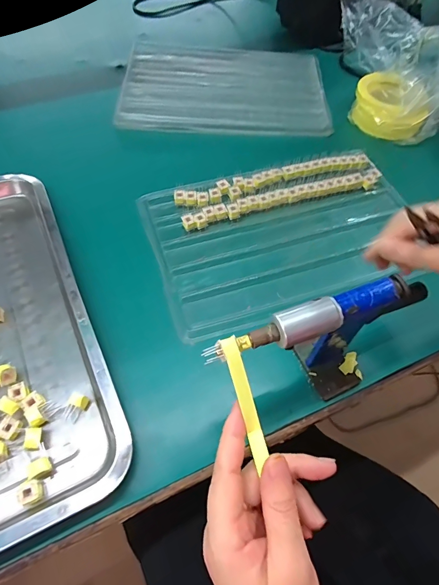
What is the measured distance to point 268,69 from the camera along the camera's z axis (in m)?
0.600

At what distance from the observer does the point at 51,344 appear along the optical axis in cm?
35.6

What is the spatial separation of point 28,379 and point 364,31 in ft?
2.251

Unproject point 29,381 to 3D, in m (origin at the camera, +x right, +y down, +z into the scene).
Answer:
(-0.176, 0.082, 0.334)

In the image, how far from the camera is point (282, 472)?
21.4 centimetres

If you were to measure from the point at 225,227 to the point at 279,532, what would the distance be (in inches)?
13.02

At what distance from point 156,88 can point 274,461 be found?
56.3cm

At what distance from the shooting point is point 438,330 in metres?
0.394

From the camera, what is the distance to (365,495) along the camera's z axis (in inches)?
18.28

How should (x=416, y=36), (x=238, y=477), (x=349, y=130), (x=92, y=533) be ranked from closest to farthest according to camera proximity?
(x=238, y=477) → (x=92, y=533) → (x=416, y=36) → (x=349, y=130)

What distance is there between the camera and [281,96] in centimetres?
58.1

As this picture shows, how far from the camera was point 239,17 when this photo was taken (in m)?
0.759

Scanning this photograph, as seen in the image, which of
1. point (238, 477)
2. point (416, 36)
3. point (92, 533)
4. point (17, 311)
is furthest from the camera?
point (416, 36)

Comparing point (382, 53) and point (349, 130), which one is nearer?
point (382, 53)

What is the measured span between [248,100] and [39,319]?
454 mm

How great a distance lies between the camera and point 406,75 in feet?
1.647

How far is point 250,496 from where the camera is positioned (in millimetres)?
222

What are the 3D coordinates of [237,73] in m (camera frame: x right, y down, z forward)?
(0.029, -0.364, 0.598)

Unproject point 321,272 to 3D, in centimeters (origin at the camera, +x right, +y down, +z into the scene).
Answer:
(11.4, -2.2, 40.0)

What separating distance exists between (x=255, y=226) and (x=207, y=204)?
66mm

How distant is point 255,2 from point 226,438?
0.899m

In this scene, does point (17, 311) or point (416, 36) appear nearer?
point (17, 311)
